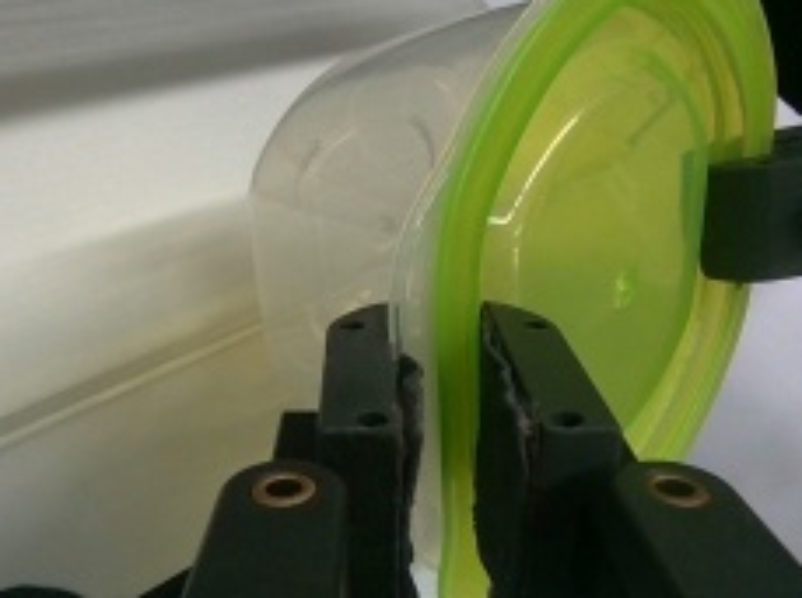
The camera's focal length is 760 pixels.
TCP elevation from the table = 7.1 cm
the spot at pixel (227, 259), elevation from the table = 0.0 cm
